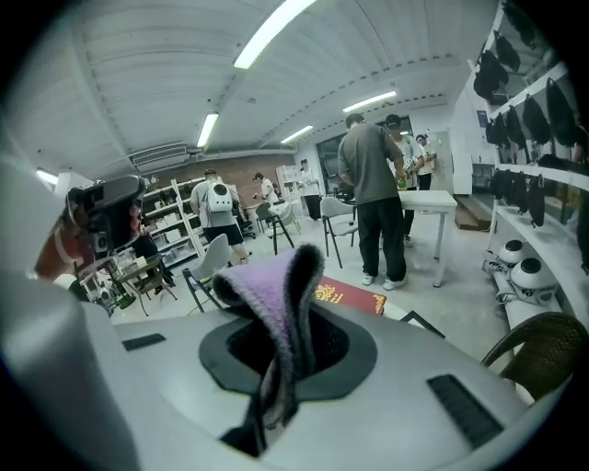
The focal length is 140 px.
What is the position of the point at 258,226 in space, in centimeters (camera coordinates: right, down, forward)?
(-107.3, -11.0, 413.0)

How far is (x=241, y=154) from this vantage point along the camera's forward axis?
405.0 centimetres

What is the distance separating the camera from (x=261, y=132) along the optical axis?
11.928ft

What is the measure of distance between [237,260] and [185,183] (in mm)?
2448

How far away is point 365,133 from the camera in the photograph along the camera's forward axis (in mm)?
797

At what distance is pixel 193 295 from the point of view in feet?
3.449

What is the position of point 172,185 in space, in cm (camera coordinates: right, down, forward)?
(-288.1, -107.4, 259.7)

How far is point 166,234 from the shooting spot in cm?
259.6

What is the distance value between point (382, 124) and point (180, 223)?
256.23 inches

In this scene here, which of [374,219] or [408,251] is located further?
[408,251]

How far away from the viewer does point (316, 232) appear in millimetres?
2905

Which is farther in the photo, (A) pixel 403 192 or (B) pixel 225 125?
(B) pixel 225 125

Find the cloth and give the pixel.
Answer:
[277, 304]

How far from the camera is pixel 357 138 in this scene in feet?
2.758

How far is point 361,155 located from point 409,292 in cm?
122.3

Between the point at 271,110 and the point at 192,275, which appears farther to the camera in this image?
the point at 271,110

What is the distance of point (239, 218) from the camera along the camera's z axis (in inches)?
143.12

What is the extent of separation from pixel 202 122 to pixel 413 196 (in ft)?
12.358
